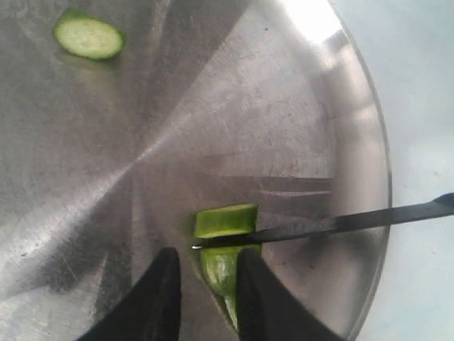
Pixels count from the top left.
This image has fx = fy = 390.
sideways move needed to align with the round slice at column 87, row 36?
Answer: 4.9 cm left
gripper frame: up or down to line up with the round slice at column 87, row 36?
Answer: up
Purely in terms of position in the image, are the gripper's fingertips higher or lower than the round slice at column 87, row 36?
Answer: lower
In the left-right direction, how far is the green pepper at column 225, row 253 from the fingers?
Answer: 0.7 cm right
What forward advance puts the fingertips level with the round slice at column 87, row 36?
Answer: about 6.7 cm
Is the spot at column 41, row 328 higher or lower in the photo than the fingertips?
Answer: lower
